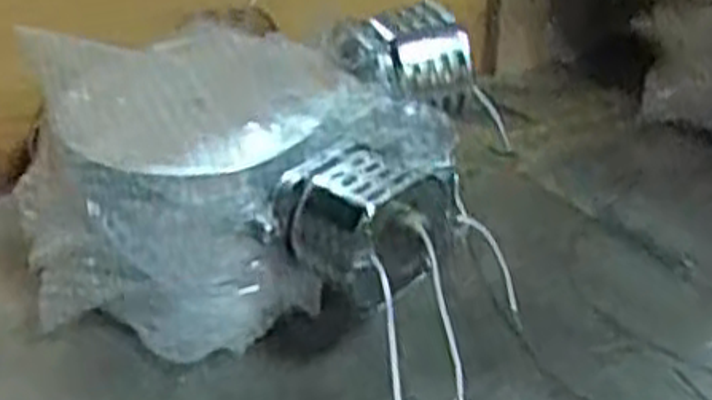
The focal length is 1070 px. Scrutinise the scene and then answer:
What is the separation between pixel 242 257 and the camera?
0.44m

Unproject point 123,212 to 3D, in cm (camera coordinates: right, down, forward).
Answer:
(-9.4, 0.5, 43.2)

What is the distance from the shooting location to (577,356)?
0.47 meters

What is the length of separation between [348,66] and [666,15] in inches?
11.61

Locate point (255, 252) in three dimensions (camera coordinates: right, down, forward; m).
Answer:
(-0.041, 0.021, 0.436)

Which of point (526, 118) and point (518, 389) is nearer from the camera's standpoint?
point (518, 389)

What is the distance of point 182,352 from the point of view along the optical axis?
45.8 centimetres

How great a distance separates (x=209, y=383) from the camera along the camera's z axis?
0.45 metres

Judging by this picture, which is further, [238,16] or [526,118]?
[526,118]

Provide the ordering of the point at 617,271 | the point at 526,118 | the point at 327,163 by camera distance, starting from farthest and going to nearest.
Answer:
the point at 526,118, the point at 617,271, the point at 327,163

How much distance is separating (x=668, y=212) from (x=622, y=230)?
2.7 centimetres

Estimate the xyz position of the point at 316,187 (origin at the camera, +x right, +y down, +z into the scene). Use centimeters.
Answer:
(-1.5, -0.5, 40.6)

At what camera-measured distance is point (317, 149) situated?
16.90 inches

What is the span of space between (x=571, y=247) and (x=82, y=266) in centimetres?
26.2

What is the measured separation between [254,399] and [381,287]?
0.08m

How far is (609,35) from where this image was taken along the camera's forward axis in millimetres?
721

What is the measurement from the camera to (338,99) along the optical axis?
45.6cm

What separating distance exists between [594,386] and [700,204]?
0.566 feet

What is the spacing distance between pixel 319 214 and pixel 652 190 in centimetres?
24.9

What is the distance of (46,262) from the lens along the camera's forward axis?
47.5 centimetres

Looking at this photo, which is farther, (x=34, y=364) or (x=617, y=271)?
(x=617, y=271)

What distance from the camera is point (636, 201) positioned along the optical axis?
578mm

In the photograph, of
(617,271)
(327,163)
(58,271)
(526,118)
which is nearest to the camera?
(327,163)
